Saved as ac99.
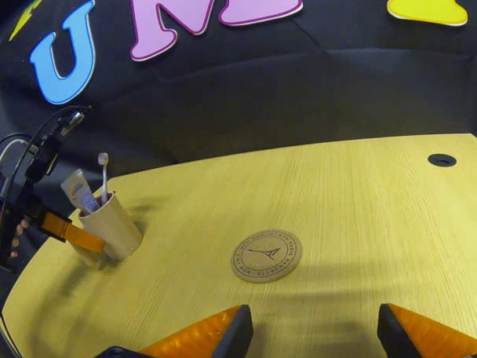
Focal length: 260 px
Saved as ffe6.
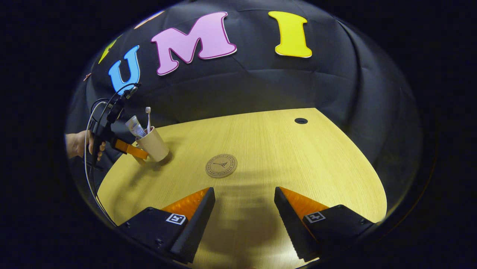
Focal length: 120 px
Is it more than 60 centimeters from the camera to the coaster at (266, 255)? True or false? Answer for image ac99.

False.

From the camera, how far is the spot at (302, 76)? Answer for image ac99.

43.8 centimeters.

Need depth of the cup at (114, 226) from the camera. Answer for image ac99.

37.4 centimeters.

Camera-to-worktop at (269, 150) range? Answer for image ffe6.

34.1 centimeters.

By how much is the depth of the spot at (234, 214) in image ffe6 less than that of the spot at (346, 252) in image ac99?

6.4 centimeters.

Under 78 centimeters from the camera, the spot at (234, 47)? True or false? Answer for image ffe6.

True.

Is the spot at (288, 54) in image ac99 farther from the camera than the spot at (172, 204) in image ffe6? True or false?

True.

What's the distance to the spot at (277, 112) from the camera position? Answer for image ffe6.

53.3 centimeters.

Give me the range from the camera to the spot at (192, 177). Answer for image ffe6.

29.7 centimeters.

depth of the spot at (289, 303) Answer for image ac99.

22.3 centimeters.

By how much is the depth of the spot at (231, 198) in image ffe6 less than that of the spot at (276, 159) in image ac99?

32.3 centimeters.

